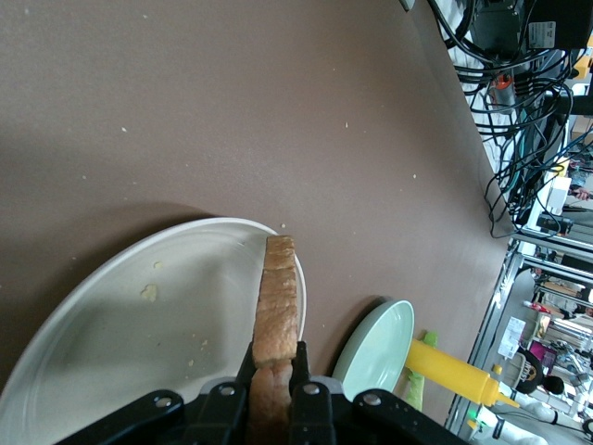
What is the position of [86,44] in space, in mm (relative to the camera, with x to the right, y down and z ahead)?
(-89, -76, 148)

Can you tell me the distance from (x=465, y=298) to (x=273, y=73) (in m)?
0.87

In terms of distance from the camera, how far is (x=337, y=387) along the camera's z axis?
5.03 inches

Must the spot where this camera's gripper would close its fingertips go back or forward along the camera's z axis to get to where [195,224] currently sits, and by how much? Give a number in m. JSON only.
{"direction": "forward", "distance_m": 0.021}

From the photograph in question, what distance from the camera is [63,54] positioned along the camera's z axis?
14.3cm

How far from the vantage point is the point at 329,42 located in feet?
0.86

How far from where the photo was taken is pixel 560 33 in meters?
0.46

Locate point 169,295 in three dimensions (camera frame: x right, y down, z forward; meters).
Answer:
(-0.075, 0.039, 0.206)

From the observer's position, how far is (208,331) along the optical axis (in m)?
0.24

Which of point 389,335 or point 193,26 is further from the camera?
point 389,335

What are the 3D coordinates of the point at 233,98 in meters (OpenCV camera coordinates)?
(-0.039, -0.076, 0.212)

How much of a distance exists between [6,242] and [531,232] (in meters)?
1.41

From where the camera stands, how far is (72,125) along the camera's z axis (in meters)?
0.15

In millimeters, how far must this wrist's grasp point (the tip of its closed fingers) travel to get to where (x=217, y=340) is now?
94

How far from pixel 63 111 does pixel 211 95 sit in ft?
0.25

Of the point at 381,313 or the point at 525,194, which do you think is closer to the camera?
the point at 381,313

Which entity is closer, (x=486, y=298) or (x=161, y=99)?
(x=161, y=99)

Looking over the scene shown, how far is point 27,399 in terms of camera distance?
0.15 meters

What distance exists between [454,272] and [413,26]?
0.54 m

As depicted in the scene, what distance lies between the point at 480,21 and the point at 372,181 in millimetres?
278

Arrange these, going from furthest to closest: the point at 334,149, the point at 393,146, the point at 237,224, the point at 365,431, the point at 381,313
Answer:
1. the point at 381,313
2. the point at 393,146
3. the point at 334,149
4. the point at 237,224
5. the point at 365,431

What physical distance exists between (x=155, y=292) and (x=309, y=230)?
0.14 meters

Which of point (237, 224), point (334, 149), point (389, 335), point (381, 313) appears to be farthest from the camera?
point (389, 335)

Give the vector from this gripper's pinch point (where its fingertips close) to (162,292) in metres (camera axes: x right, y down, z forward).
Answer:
(-0.067, -0.025, 0.038)

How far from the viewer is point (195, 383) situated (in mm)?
238

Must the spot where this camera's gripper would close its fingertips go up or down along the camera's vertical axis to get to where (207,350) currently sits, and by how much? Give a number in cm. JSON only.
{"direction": "down", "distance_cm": 2.1}

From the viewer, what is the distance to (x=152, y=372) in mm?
209
